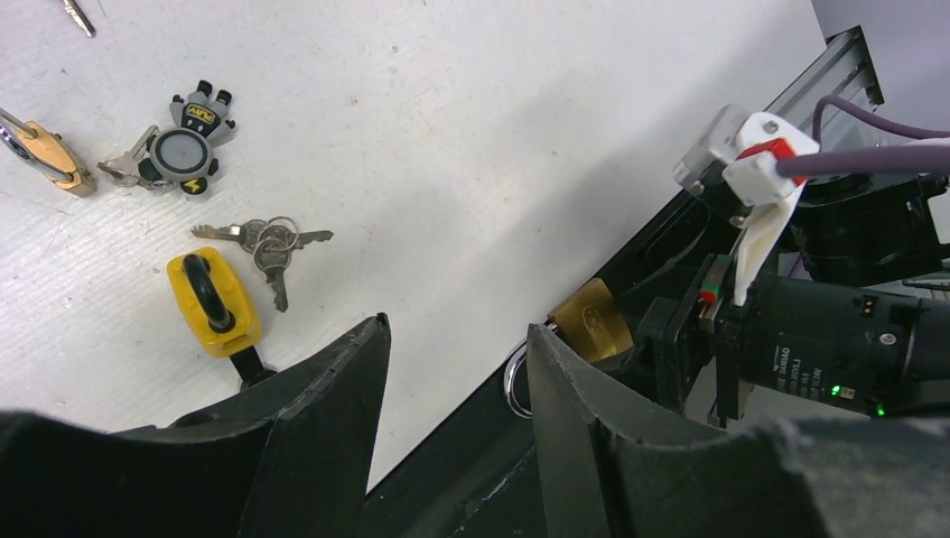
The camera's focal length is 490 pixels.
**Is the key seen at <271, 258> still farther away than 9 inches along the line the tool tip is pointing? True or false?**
False

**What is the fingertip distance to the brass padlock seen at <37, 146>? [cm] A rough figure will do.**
20 centimeters

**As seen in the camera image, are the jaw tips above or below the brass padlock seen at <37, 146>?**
Below

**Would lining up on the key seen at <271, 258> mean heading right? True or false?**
False

